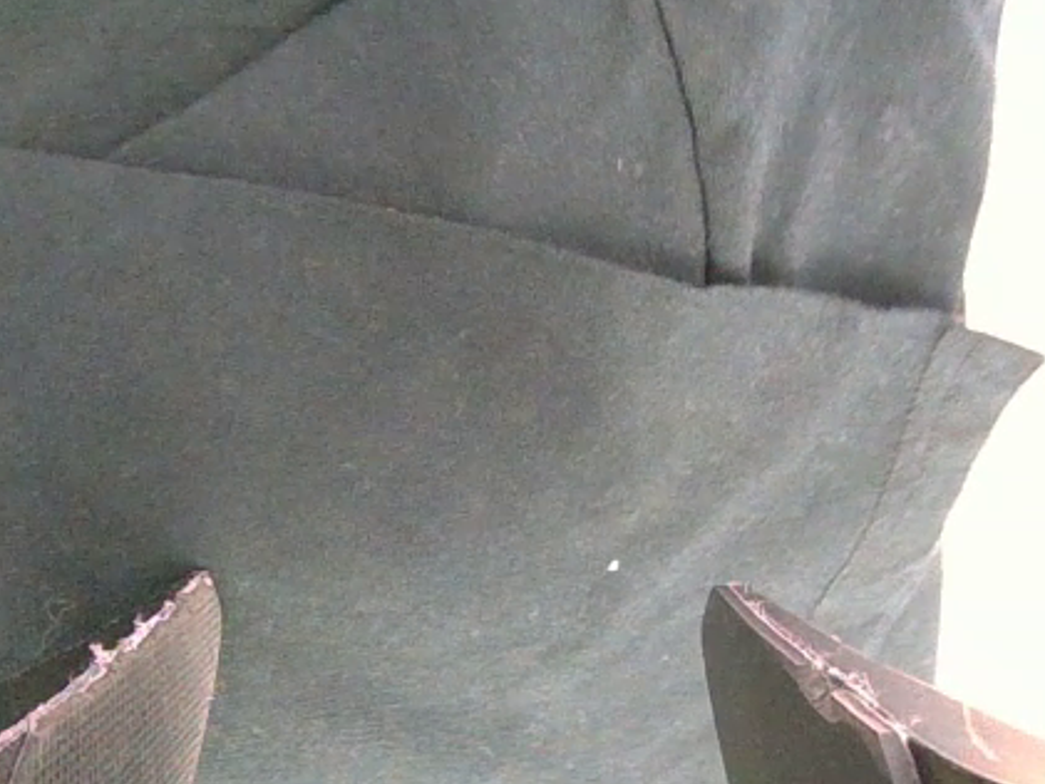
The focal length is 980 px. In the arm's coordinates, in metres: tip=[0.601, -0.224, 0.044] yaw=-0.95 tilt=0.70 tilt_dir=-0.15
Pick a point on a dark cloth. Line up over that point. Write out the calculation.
Dark cloth: at (438, 373)
Where the gripper would land: (428, 562)
Error right in the image ≈ 0.003 m
Error up in the image ≈ 0.031 m
Image right, in the arm's axes = (cos(yaw), sin(yaw)) = (cos(-0.95), sin(-0.95)) = (0.582, -0.813)
Image up, in the arm's axes = (-sin(yaw), cos(yaw)) = (0.813, 0.582)
Move = error right · image right + error up · image up = 0.003 · (0.582, -0.813) + 0.031 · (0.813, 0.582) = (0.027, 0.016) m
Goal = tip + move = (0.601, -0.224) + (0.027, 0.016) = (0.628, -0.208) m
Length of the move = √(0.027² + 0.016²) = 0.031 m
Lined up to begin with (within 0.02 m)? 0.031 ≥ 0.02, so no
